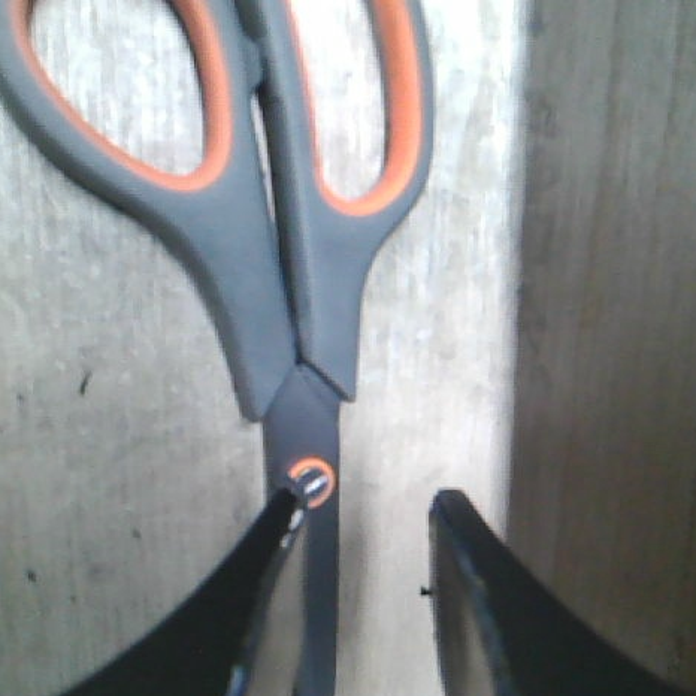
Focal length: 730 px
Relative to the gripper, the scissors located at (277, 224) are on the left.
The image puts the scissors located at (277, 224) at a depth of 14.8 cm.
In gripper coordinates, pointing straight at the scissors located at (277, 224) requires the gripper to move up.
